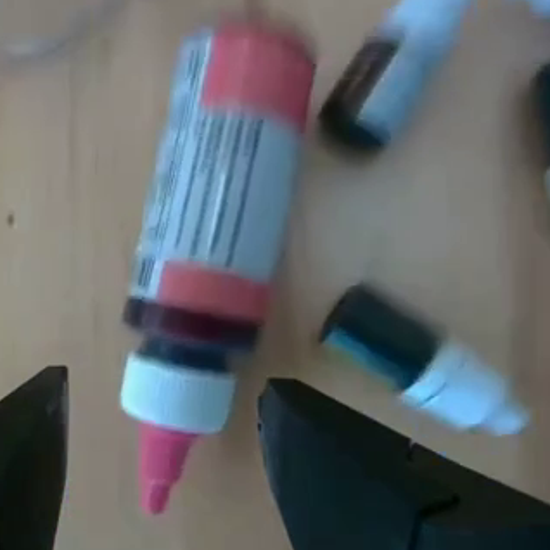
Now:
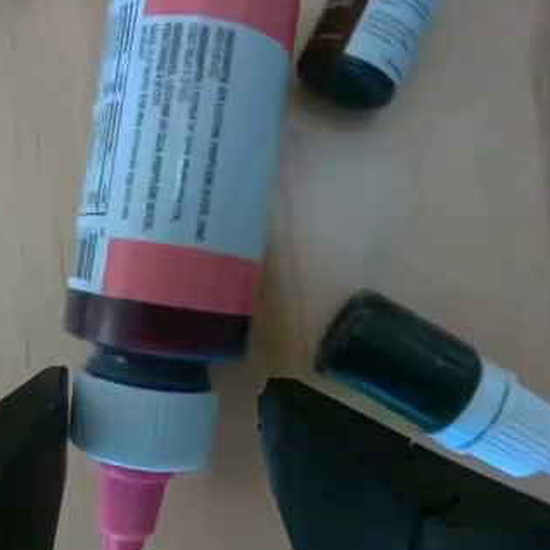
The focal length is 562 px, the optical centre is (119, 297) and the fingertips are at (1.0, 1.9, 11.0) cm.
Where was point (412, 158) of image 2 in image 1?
[405, 188]
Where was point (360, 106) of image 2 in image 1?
[364, 152]
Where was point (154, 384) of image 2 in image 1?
[187, 365]
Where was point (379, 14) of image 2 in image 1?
[380, 87]
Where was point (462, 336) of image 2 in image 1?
[433, 318]
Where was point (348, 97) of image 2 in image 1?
[355, 146]
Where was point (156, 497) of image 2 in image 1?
[183, 452]
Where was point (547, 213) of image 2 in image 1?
[501, 235]
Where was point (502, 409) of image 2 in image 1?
[455, 375]
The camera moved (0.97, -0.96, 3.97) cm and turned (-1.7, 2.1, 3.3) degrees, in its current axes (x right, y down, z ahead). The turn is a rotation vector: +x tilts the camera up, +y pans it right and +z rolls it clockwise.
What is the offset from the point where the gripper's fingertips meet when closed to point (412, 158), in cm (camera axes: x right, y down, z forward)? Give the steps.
Match in image 1: (405, 188)
Lens distortion: small
Corrected for the turn = (405, 188) rotated by (1.7, -2.1, -3.3) degrees = (374, 157)
Parallax in x = 374 - 412 = -38 px
Pixels from centre = 374 - 119 = 255 px
Depth = (focal length * move right - pixels from centre * move ahead) / parallax = (562 * 0.97 - 255 * 3.97) / (-38) = (545.14 - 1012.35) / (-38) = -467.21 / (-38) = 12.3 cm
Right of the camera = (x - centre x) * depth / focal length = (412 - 119) * 12.3 / 562 = 6.4 cm
Down from the camera = (y - centre y) * depth / focal length = (158 - 297) * 12.3 / 562 = -3.0 cm
Offset = (right, down, depth) - fingertips = (6.4, -3.0, 12.3) - (1.0, 1.9, 11.0) = (5.4, -4.9, 1.3) cm
Between the fingers? no
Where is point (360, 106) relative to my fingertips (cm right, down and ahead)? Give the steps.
Match in image 1: (364, 152)
Lens distortion: small
Corrected for the turn = (364, 152) rotated by (1.7, -2.1, -3.3) degrees = (333, 123)
Parallax in x = 333 - 360 = -27 px
Pixels from centre = 333 - 119 = 214 px
Depth = (focal length * move right - pixels from centre * move ahead) / parallax = (562 * 0.97 - 214 * 3.97) / (-27) = (545.14 - 849.58) / (-27) = -304.44 / (-27) = 11.3 cm
Right of the camera = (x - centre x) * depth / focal length = (360 - 119) * 11.3 / 562 = 4.8 cm
Down from the camera = (y - centre y) * depth / focal length = (106 - 297) * 11.3 / 562 = -3.8 cm
Offset = (right, down, depth) - fingertips = (4.8, -3.8, 11.3) - (1.0, 1.9, 11.0) = (3.8, -5.7, 0.3) cm
Between the fingers? no
